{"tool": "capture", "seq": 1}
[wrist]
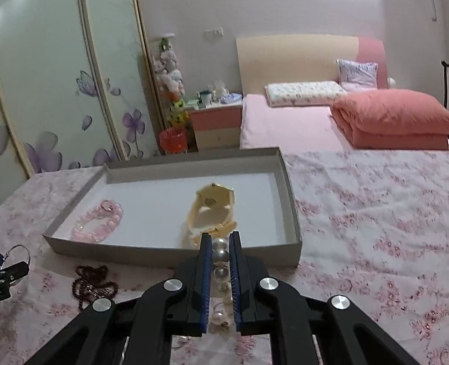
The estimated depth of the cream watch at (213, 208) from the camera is 30 centimetres.
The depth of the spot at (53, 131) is 99 centimetres.
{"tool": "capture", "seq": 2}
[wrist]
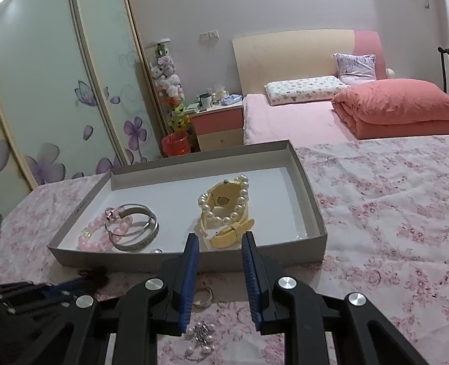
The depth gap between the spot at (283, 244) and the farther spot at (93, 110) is 114 centimetres.
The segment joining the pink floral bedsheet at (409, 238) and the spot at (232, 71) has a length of 214 centimetres.
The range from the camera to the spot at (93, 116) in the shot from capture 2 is 132 centimetres.
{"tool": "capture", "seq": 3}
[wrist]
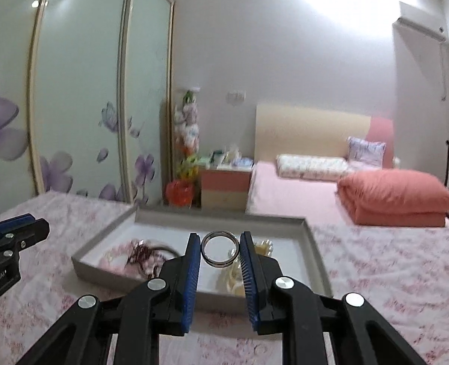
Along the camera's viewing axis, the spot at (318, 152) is 209 centimetres out.
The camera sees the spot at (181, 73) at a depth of 219 centimetres.
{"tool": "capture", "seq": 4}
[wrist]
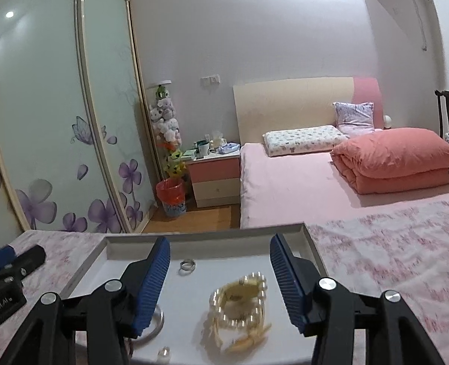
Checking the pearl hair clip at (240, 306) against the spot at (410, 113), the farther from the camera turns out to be the spot at (410, 113).
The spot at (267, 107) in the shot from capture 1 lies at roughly 169 centimetres from the camera.
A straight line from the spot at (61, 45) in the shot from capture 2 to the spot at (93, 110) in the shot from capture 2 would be 52 centimetres long.
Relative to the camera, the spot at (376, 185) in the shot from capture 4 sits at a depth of 97 centimetres.
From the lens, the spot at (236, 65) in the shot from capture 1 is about 198 centimetres away.
